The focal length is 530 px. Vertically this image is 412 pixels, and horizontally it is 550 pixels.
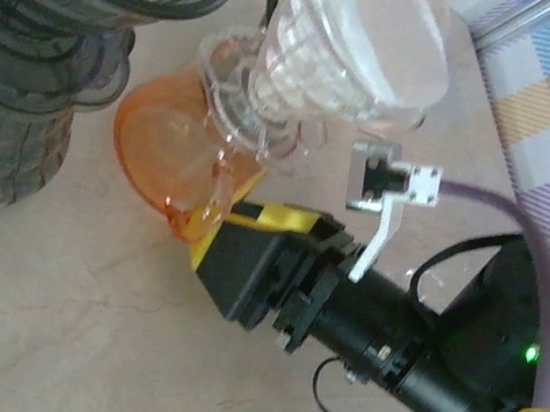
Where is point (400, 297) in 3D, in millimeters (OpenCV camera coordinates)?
(71, 52, 304)

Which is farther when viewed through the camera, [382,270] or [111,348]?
[382,270]

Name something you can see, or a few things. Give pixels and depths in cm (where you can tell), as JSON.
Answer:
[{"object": "clear dripper", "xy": [354, 26]}, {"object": "orange cup", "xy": [171, 175], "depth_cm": 33.3}]

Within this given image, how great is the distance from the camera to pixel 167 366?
0.311 metres

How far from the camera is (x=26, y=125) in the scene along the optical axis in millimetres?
229

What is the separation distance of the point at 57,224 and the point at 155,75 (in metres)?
0.145

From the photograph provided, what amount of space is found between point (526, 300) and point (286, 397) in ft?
0.629

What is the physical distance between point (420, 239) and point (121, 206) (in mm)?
357

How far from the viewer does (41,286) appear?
276 millimetres

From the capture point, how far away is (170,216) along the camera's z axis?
339 mm

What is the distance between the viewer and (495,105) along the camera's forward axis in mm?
958

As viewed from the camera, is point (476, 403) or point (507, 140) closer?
point (476, 403)

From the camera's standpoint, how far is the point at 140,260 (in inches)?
12.80

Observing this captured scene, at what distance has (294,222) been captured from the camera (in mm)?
305

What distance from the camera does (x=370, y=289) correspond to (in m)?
0.300

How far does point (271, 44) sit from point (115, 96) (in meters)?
0.084

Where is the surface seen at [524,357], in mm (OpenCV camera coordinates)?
(110, 67, 234)
